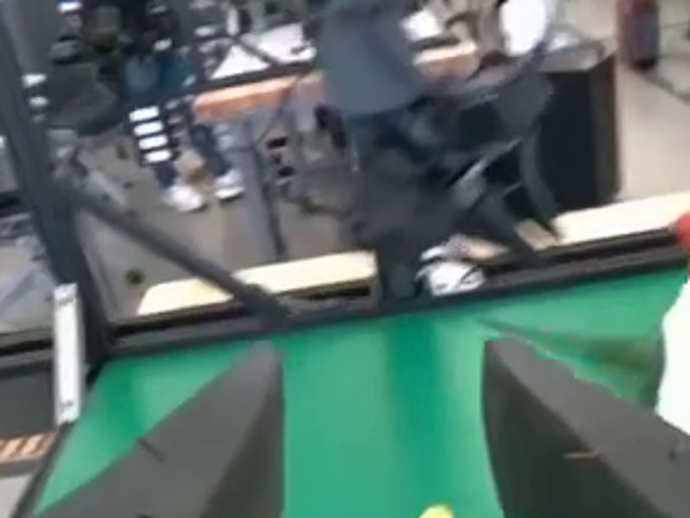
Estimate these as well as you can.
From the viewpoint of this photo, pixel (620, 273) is 86.9 centimeters away.
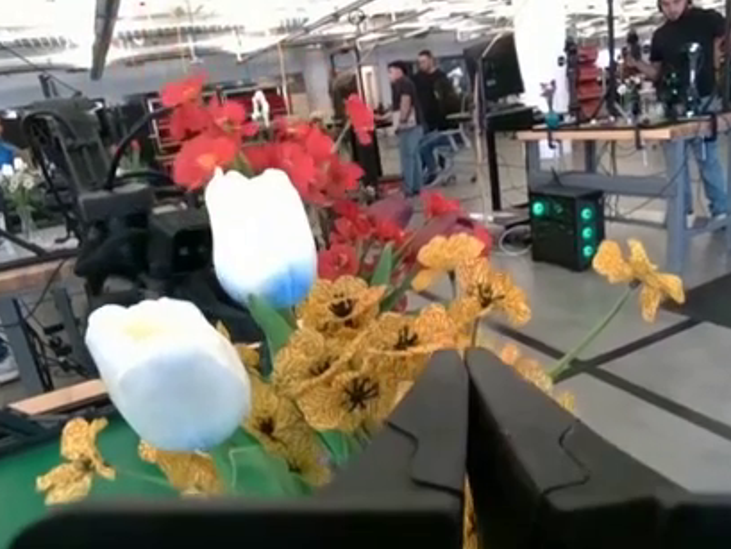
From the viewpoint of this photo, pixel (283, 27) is 499.5 centimeters away.
